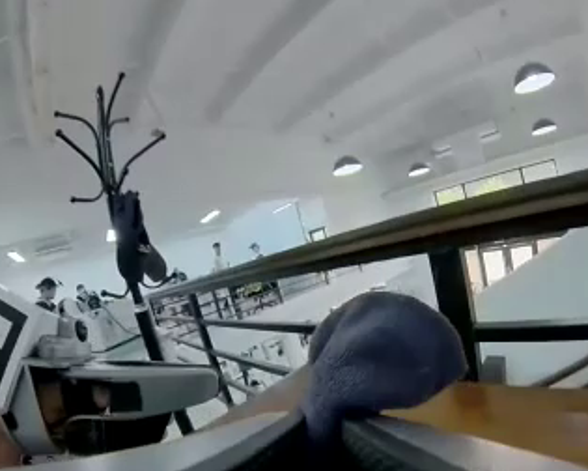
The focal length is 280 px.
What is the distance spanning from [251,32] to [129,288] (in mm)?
4018

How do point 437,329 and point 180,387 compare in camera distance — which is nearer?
point 437,329

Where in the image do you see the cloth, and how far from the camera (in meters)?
[376, 348], 0.101 meters

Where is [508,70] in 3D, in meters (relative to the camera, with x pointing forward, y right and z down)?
(4.033, 3.777, -3.151)

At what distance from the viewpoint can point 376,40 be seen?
161.45 inches

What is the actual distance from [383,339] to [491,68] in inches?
248.01

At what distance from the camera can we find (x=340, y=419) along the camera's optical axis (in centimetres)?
8.9

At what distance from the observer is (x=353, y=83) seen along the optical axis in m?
5.01

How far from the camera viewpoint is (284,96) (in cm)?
513.4

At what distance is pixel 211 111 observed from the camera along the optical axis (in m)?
4.92

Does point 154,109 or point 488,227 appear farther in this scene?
point 154,109

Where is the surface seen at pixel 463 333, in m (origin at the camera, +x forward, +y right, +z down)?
(0.449, 0.316, 0.177)

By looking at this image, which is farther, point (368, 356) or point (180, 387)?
point (180, 387)

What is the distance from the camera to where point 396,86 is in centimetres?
512.0

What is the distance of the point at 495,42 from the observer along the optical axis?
3676mm

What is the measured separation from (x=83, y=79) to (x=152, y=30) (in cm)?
111.4

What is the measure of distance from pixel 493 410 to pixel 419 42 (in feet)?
18.00

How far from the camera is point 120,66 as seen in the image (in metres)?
3.23
